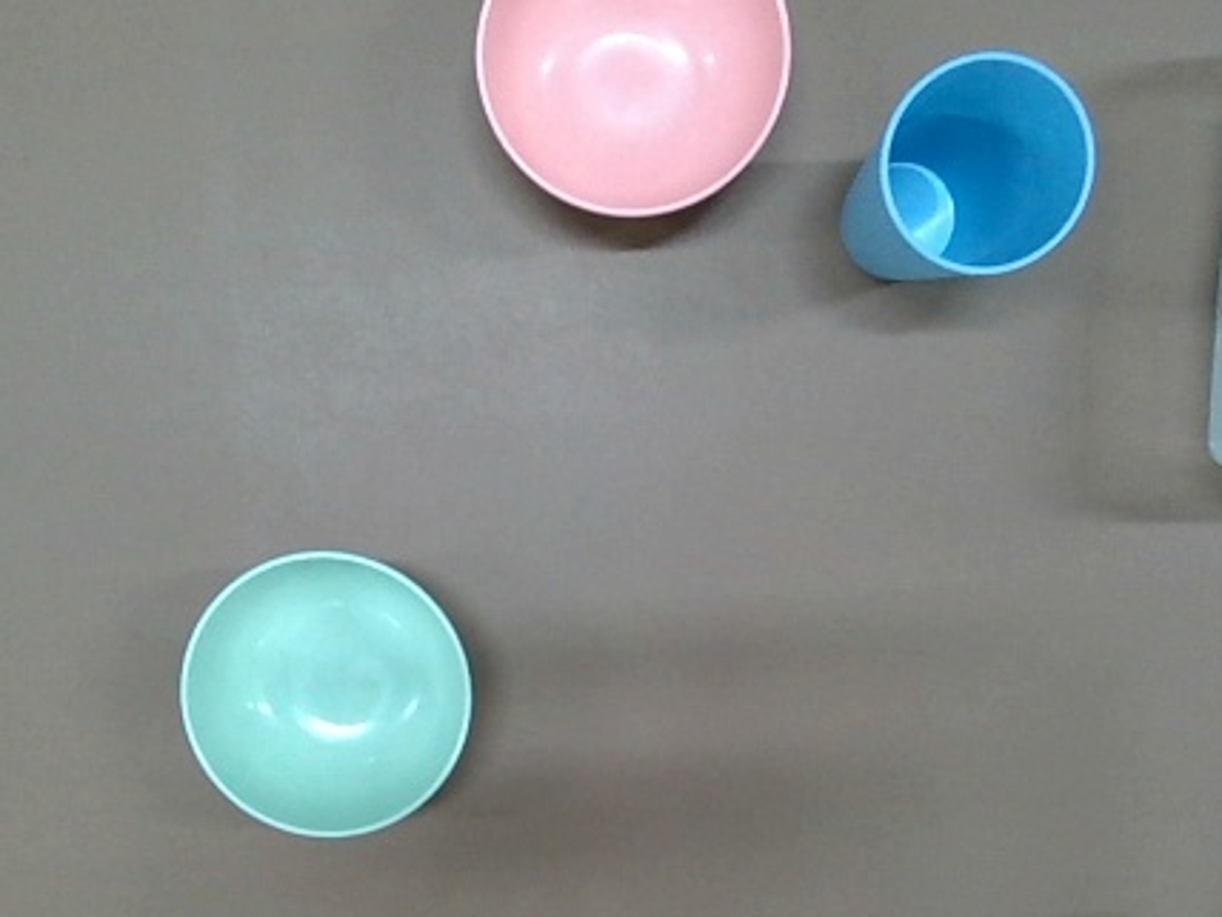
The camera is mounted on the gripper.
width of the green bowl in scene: 13.9cm.
